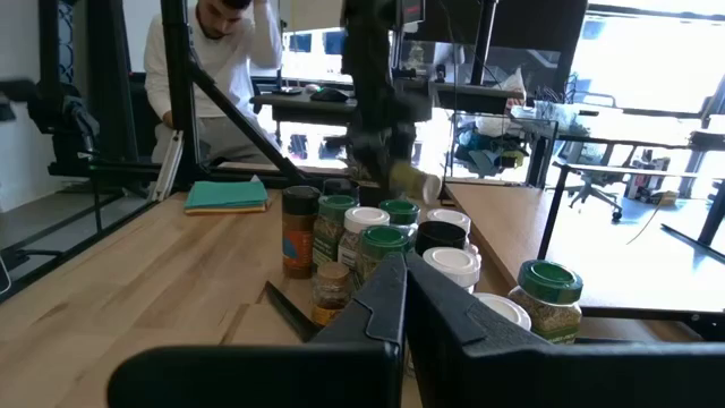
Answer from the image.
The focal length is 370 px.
Would the black cap near (300, 196) need a longer hook than the white-capped jar near (454, 261) to pull it in to the camera? Format: JSON Answer: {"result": "yes"}
If a flashlight at the green-capped jar near (335, 204) were aimed straight at the white-capped jar near (454, 261), which way across the photo would its beam point, right or left? Format: JSON Answer: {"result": "right"}
From the camera's viewpoint, would 'go right of the white-capped jar near (454, 261)' be a good hint for finding the green-capped jar near (335, 204)? Format: JSON Answer: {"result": "no"}
